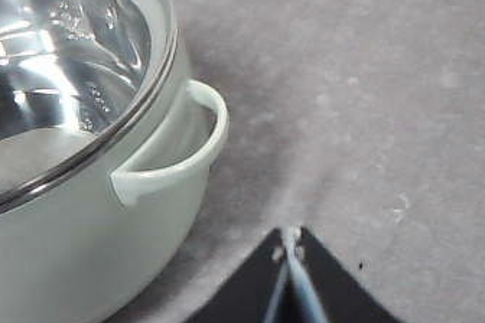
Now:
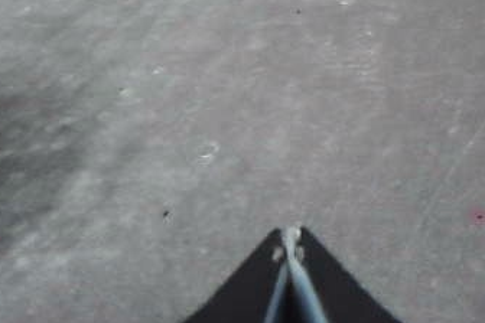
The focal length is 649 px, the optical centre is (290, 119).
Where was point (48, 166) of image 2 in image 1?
[255, 170]
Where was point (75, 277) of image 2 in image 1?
hidden
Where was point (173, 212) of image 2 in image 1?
[368, 267]
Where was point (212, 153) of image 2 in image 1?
[403, 209]
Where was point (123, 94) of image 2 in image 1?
[320, 101]
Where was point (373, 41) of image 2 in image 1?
out of view
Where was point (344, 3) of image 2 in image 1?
out of view
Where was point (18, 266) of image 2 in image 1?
hidden
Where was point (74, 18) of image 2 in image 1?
out of view
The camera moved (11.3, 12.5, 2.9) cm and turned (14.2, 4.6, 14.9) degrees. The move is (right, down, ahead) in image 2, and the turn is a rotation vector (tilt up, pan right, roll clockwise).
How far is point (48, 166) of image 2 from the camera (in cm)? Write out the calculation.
In image 1: (255, 170)
Lens distortion: small
With the camera's turn undone = (255, 170) rotated by (-14.2, -4.6, -14.9) degrees = (236, 353)
Parallax in x = 236 - 48 = 188 px
Pixels from centre = 236 - 290 = -54 px
Depth = (focal length · move right - pixels from centre · move ahead) / parallax = (649 · 11.3 - (-54) · 2.9) / 188 = (7333.7 - (-156.6)) / 188 = 7490.3 / 188 = 39.8 cm
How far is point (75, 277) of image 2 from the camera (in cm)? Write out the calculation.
In image 1: hidden, so can't triangulate
Estimated depth ≈ 31.3 cm
